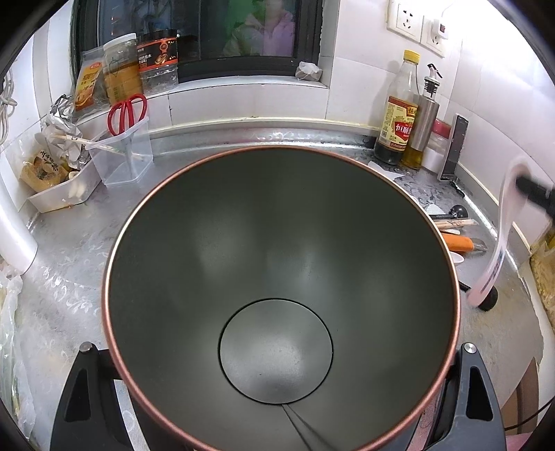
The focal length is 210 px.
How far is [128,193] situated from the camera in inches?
10.60

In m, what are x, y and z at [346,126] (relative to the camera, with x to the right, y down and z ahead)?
(0.138, -0.221, 0.371)

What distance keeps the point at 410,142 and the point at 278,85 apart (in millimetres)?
289

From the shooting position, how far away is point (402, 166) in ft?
1.24

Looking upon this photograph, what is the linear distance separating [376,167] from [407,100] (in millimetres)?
150

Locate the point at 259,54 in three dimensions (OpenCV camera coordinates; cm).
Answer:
(-3.7, -38.5, 32.7)

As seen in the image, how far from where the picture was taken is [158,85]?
0.27 m

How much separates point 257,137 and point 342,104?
0.18 metres

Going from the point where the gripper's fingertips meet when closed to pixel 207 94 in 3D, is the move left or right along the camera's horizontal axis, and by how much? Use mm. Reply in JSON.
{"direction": "left", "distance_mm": 122}

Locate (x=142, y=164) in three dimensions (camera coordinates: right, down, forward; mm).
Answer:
(-232, -124, 299)

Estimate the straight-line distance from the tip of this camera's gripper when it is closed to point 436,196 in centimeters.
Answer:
37.3

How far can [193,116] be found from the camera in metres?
0.32

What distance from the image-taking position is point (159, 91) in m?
0.28

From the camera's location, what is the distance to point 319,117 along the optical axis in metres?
0.36

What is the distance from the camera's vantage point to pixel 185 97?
0.959 feet

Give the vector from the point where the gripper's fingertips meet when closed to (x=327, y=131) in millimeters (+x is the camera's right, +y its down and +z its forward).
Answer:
(100, -243, 247)

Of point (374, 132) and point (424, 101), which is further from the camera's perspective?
point (374, 132)

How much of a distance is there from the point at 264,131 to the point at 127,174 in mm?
255

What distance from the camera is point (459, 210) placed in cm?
26.6

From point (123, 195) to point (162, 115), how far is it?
0.17m

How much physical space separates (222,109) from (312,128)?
0.17 meters

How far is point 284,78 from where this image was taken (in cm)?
33.6

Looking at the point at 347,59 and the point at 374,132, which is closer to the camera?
the point at 347,59
